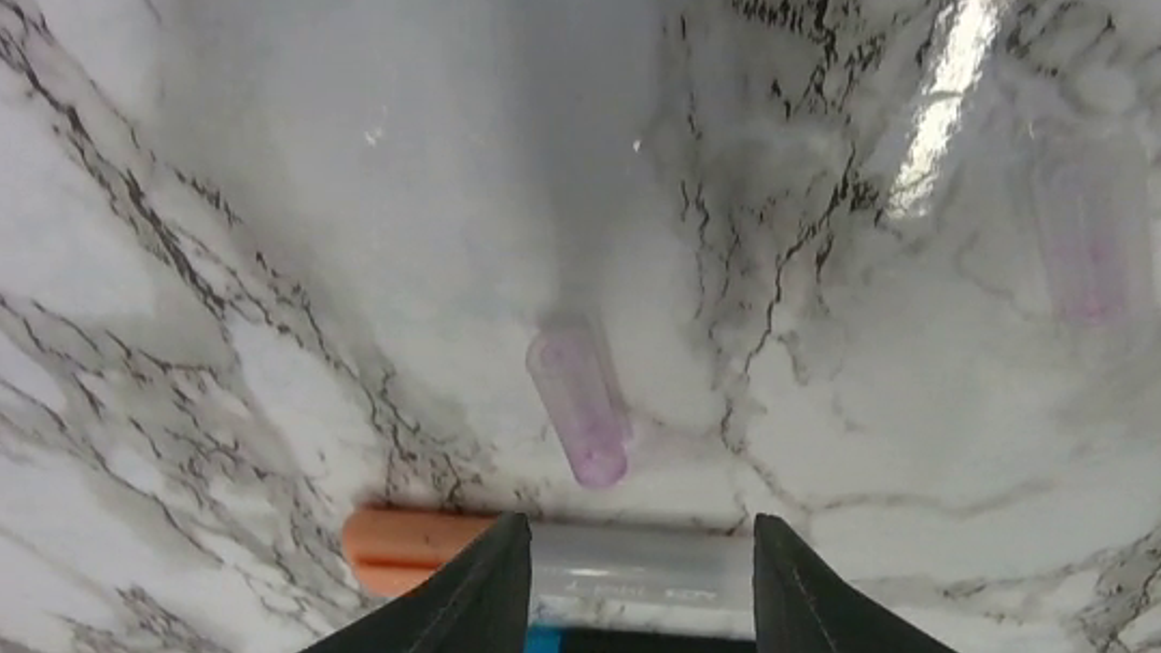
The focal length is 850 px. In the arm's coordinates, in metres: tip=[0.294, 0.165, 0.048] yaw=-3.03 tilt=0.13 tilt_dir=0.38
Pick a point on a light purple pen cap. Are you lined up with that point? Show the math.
Light purple pen cap: at (563, 358)
Where the gripper would land: (667, 383)
Error right in the picture ≈ -0.021 m
Error up in the picture ≈ 0.005 m
Picture right, in the arm's axes = (cos(yaw), sin(yaw)) = (cos(-3.03), sin(-3.03)) = (-0.994, -0.111)
Picture up, in the arm's axes = (-sin(yaw), cos(yaw)) = (0.111, -0.994)
Move = error right · picture right + error up · picture up = -0.021 · (-0.994, -0.111) + 0.005 · (0.111, -0.994) = (0.021, -0.003) m
Goal = tip + move = (0.294, 0.165) + (0.021, -0.003) = (0.315, 0.162) m
Distance to move = √(0.021² + (-0.003)²) = 0.021 m
Lined up (within 0.02 m)? 0.021 ≥ 0.02, so no
